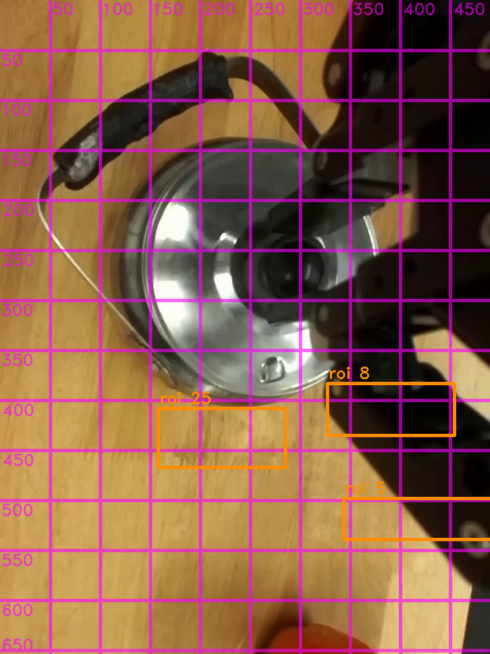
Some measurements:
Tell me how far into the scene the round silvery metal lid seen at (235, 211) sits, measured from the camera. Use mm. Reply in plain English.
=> 192 millimeters, roughly.
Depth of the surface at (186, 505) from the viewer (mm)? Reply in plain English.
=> Estimated at 262 millimeters.
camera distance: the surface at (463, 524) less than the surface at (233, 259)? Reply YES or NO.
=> YES.
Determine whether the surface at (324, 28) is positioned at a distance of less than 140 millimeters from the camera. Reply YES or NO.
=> NO.
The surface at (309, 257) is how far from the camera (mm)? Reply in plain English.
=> Its depth is about 173 millimeters.
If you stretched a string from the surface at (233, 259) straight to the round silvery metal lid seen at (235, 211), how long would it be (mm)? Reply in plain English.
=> Approximately 20 millimeters.
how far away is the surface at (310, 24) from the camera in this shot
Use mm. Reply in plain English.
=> Roughly 282 millimeters.
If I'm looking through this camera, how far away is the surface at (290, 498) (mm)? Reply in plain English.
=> Roughly 284 millimeters.
